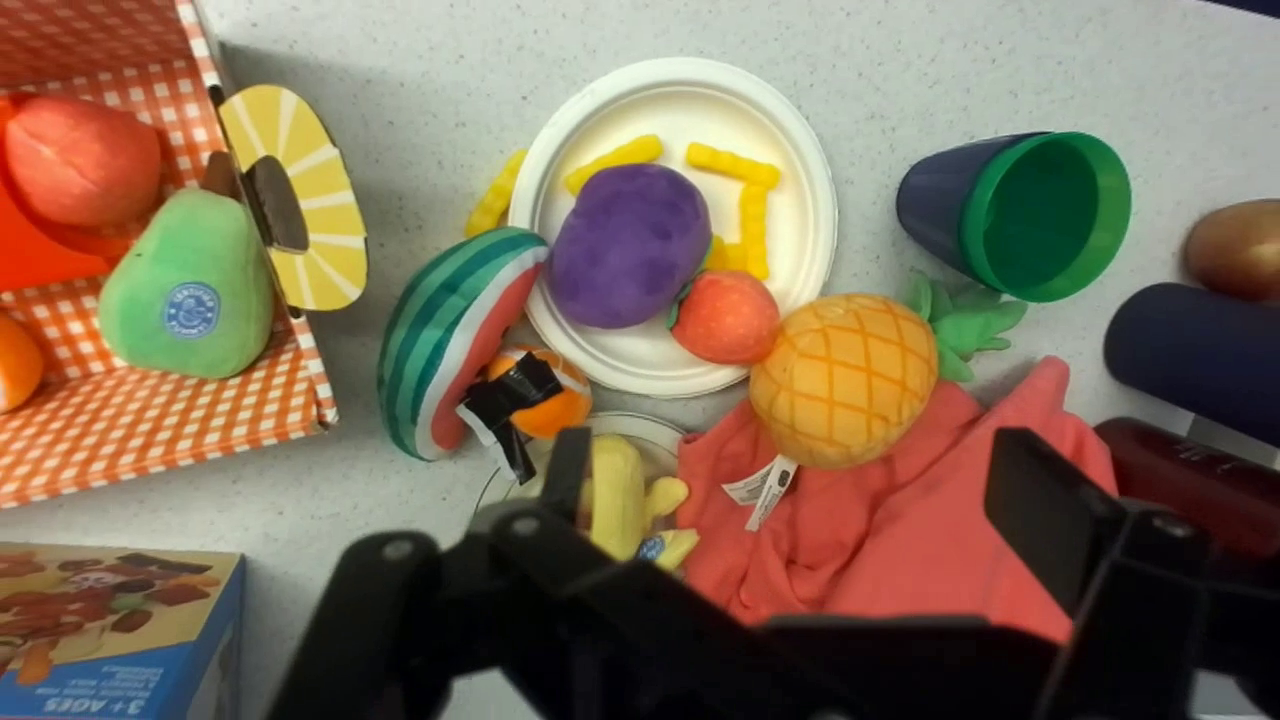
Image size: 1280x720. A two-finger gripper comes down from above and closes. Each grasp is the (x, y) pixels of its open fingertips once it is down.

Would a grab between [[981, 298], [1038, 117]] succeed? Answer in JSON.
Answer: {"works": true}

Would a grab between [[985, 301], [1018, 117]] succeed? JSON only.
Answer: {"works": true}

